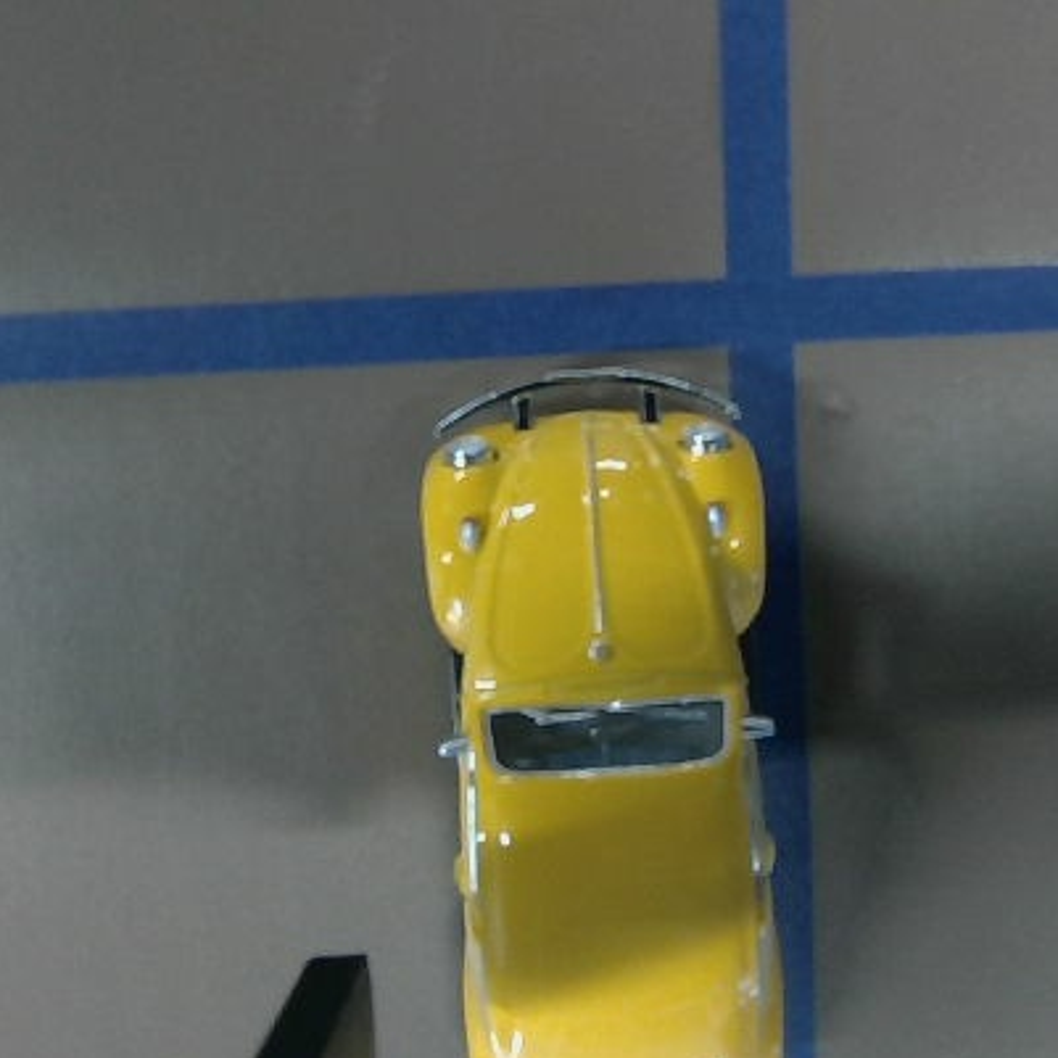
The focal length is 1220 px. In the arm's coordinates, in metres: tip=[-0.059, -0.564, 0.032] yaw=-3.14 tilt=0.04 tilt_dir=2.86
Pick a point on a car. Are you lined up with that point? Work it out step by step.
Car: at (589, 526)
Where the gripper would land: (723, 987)
Error right in the image ≈ -0.016 m
Error up in the image ≈ 0.060 m
Image right, in the arm's axes = (cos(yaw), sin(yaw)) = (cos(-3.14), sin(-3.14)) = (-1.000, -0.002)
Image up, in the arm's axes = (-sin(yaw), cos(yaw)) = (0.002, -1.000)
Move = error right * image right + error up * image up = -0.016 * (-1.000, -0.002) + 0.060 * (0.002, -1.000) = (0.016, -0.060) m
Target = tip + move = (-0.059, -0.564) + (0.016, -0.060) = (-0.043, -0.624) m
Length of the move = sqrt(0.016^2 + (-0.060)^2) = 0.062 m
Lined up (within 0.02 m)? 0.062 >= 0.02, so no
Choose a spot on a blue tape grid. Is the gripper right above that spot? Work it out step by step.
Blue tape grid: at (766, 310)
Where the gripper would land: (723, 987)
Error right in the image ≈ 0.012 m
Error up in the image ≈ 0.090 m
Image right, in the arm's axes = (cos(yaw), sin(yaw)) = (cos(-3.14), sin(-3.14)) = (-1.000, -0.002)
Image up, in the arm's axes = (-sin(yaw), cos(yaw)) = (0.002, -1.000)
Move = error right * image right + error up * image up = 0.012 * (-1.000, -0.002) + 0.090 * (0.002, -1.000) = (-0.012, -0.090) m
Target = tip + move = (-0.059, -0.564) + (-0.012, -0.090) = (-0.071, -0.654) m
Length of the move = sqrt((-0.012)^2 + (-0.090)^2) = 0.091 m
Lined up (within 0.02 m)? 0.091 >= 0.02, so no
